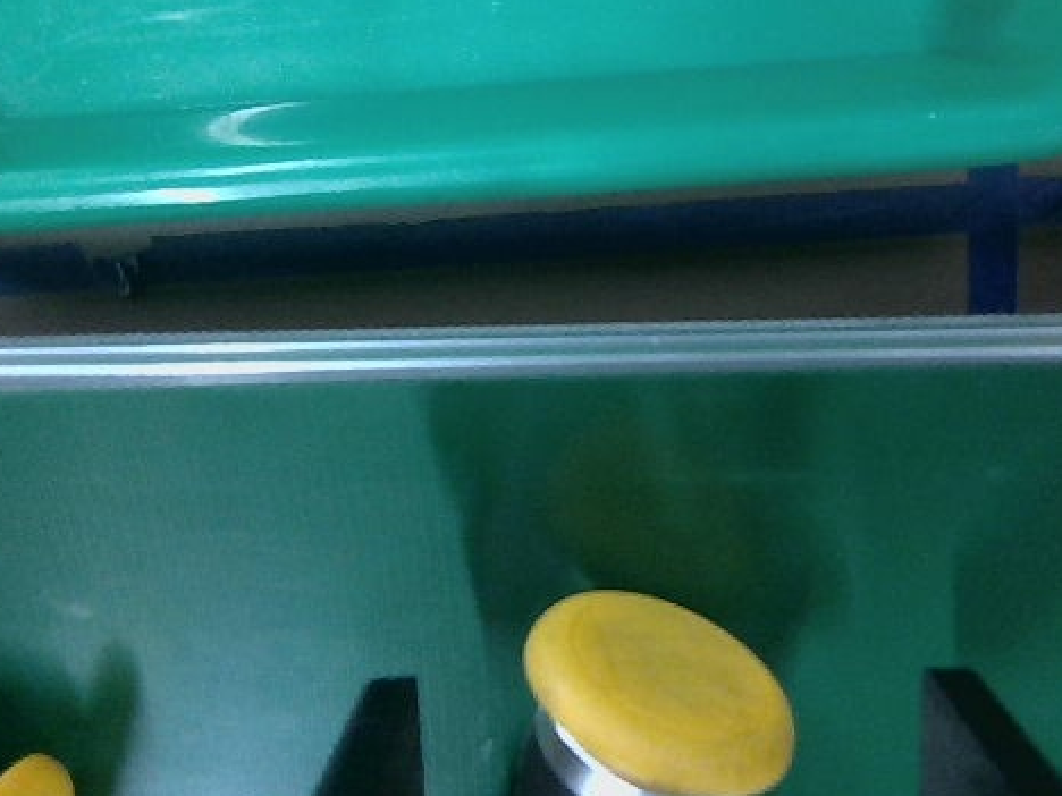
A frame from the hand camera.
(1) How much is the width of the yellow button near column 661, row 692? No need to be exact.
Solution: 1 inch
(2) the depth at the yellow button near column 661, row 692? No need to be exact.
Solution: 6 inches
